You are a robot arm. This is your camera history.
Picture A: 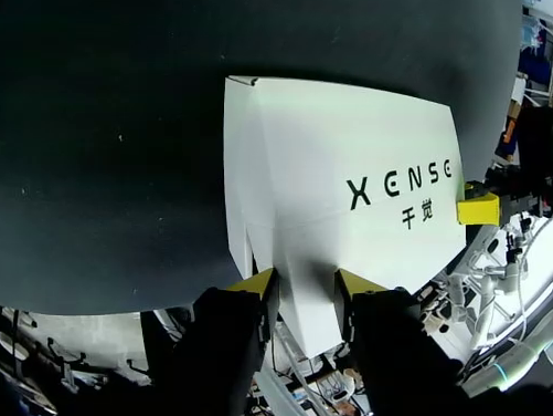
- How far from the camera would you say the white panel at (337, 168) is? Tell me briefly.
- About 10.3 cm from the camera.
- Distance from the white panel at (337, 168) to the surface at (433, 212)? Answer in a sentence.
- It comes to 9.6 cm.
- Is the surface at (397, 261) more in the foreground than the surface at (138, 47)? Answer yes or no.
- no
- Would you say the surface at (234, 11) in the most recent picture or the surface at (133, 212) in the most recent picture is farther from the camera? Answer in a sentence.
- The surface at (133, 212) in the most recent picture is more distant.
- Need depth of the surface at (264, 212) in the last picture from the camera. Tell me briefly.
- Roughly 10.4 cm from the viewpoint.
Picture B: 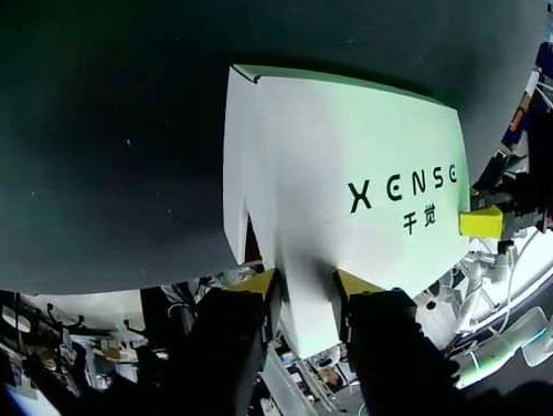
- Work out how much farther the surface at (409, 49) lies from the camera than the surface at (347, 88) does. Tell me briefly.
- Approximately 3.4 cm.
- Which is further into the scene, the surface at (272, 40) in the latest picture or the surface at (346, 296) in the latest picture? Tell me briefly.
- Looks like the surface at (272, 40) in the latest picture.
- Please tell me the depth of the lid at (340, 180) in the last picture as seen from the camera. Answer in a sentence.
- I'd estimate 10.5 cm.
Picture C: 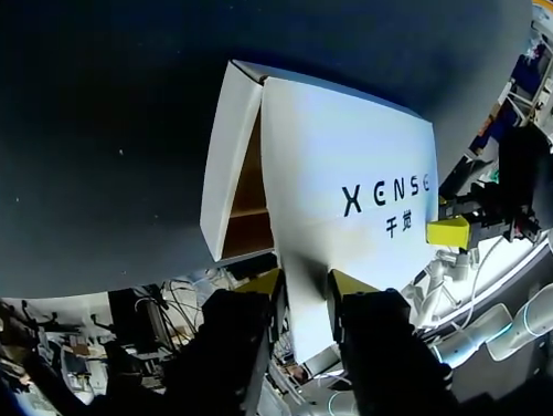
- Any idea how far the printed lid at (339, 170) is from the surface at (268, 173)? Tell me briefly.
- roughly 3.8 cm
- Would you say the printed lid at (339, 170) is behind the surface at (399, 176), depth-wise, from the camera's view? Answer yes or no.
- no
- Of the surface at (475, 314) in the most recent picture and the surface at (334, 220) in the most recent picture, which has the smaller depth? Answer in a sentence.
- The surface at (334, 220) in the most recent picture is nearer.
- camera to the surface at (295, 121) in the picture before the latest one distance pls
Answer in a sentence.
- I'd estimate 9.4 cm.
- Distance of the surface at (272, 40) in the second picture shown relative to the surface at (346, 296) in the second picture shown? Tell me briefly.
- roughly 13.7 cm
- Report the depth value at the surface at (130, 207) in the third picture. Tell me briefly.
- Looks like 15.1 cm.
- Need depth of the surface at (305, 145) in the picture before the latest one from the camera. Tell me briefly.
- About 9.7 cm.
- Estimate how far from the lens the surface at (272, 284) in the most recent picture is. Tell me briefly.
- About 9.5 cm.
